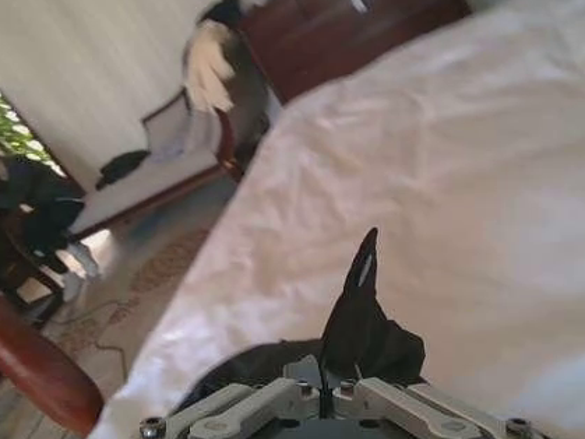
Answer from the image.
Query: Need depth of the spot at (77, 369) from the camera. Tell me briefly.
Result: Relative to the camera, the spot at (77, 369) sits at a depth of 97 cm.
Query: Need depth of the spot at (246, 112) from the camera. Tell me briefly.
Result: Relative to the camera, the spot at (246, 112) sits at a depth of 338 cm.
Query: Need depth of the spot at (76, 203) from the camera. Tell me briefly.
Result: Relative to the camera, the spot at (76, 203) sits at a depth of 387 cm.
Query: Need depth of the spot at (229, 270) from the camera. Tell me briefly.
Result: Relative to the camera, the spot at (229, 270) sits at a depth of 97 cm.
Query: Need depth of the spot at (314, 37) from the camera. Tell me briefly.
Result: Relative to the camera, the spot at (314, 37) sits at a depth of 310 cm.
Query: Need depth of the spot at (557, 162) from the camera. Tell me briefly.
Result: Relative to the camera, the spot at (557, 162) sits at a depth of 70 cm.
